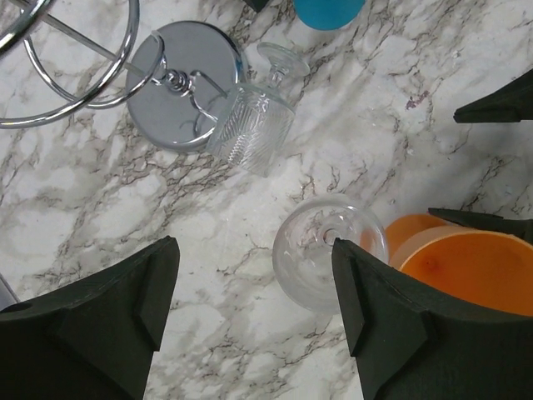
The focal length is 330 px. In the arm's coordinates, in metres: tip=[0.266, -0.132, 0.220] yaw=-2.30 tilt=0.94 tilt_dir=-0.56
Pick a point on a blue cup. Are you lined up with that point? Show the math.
Blue cup: at (319, 14)
Going straight down, the gripper lands at: (307, 230)
Error right in the image ≈ 0.016 m
Error up in the image ≈ 0.225 m
Image right, in the arm's axes = (cos(yaw), sin(yaw)) = (cos(-2.30), sin(-2.30)) = (-0.666, -0.746)
Image up, in the arm's axes = (-sin(yaw), cos(yaw)) = (0.746, -0.666)
Move = error right × image right + error up × image up = 0.016 × (-0.666, -0.746) + 0.225 × (0.746, -0.666) = (0.157, -0.162) m
New position = tip + move = (0.266, -0.132) + (0.157, -0.162) = (0.423, -0.294) m
Length of the move = √(0.157² + (-0.162)²) = 0.226 m
Lined up (within 0.02 m)? 0.226 ≥ 0.02, so no
